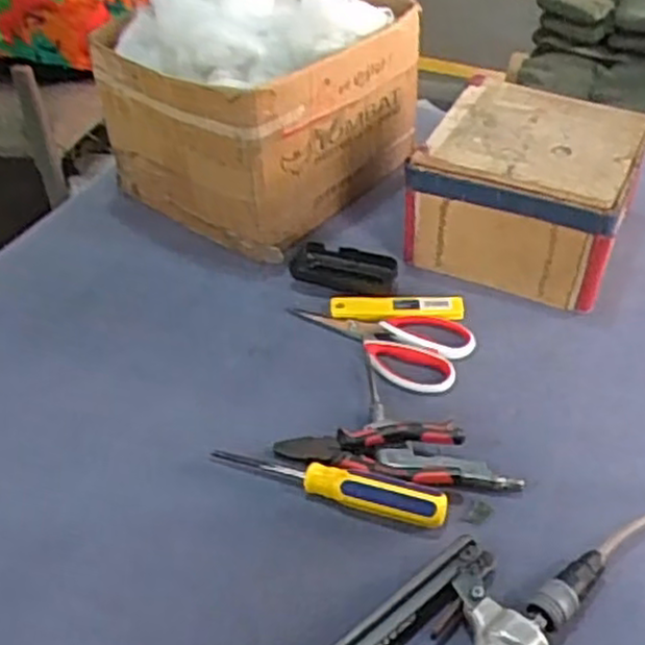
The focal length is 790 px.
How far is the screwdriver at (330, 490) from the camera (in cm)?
63.0
